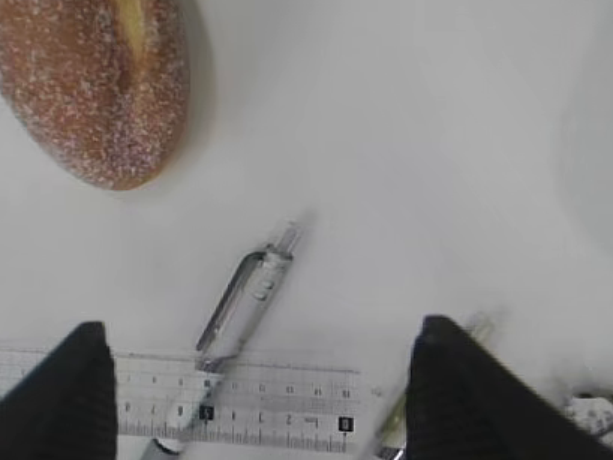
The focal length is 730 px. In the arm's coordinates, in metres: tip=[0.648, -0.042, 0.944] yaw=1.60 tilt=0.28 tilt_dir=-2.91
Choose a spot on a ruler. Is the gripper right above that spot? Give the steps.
Ruler: pixel (158, 396)
Where the gripper would land: (272, 190)
Offset right in the image: about -0.041 m
Offset up in the image: about -0.074 m
Image right, in the arm's axes = (cos(yaw), sin(yaw)) = (cos(1.60), sin(1.60)) = (-0.029, 1.000)
Image up, in the arm's axes = (-sin(yaw), cos(yaw)) = (-1.000, -0.029)
Move = offset right * image right + offset up * image up = -0.041 * (-0.029, 1.000) + (-0.074) * (-1.000, -0.029) = (0.075, -0.039) m
Target = tip + move = (0.648, -0.042) + (0.075, -0.039) = (0.723, -0.081) m
Length of the move = sqrt(0.075^2 + (-0.039)^2) = 0.085 m
Lined up (within 0.02 m)? 0.085 >= 0.02, so no
